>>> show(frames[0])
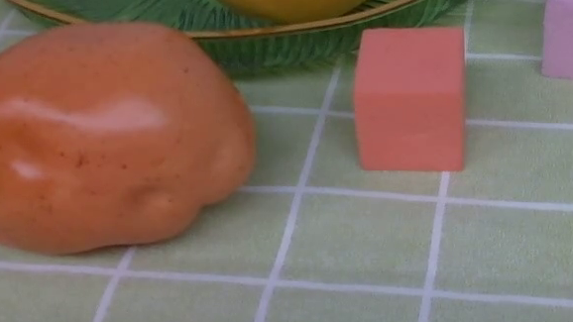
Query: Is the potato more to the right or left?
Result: left
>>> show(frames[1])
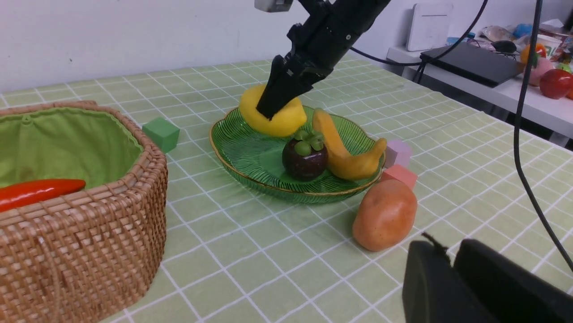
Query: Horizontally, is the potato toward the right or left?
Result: right
